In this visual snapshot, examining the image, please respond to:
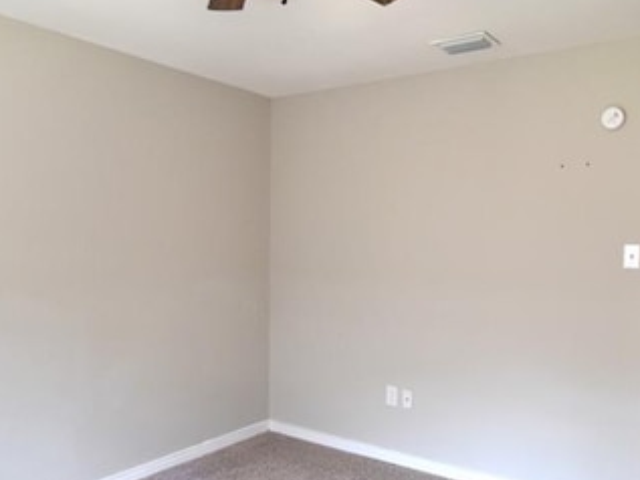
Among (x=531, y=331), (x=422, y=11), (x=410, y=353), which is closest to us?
(x=422, y=11)

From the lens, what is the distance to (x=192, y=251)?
3683 millimetres

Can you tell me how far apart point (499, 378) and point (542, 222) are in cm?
90

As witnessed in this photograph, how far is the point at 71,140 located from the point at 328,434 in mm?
2337

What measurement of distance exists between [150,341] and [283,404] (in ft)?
3.66

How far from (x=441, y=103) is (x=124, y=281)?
2041 mm

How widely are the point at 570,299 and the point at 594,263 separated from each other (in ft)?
0.75

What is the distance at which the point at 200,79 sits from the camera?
3.72 meters

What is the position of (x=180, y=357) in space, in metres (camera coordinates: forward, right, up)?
(3.64, -0.81, -0.72)

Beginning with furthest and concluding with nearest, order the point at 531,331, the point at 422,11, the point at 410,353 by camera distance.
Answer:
the point at 410,353, the point at 531,331, the point at 422,11

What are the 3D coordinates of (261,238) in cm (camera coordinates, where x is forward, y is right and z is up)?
(412, -37, 0)

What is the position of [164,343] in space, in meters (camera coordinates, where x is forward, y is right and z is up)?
(3.56, -0.88, -0.62)

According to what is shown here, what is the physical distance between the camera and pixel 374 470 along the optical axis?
3386 millimetres

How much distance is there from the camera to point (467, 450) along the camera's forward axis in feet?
10.4

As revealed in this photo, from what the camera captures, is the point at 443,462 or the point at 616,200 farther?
the point at 443,462

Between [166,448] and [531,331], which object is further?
[166,448]

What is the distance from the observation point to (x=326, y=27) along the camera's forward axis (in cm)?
275

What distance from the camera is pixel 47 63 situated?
3.06 m

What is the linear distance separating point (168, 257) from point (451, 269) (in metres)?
1.66

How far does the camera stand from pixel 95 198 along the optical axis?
323cm

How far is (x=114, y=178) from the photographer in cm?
331

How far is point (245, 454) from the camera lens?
3.74 m
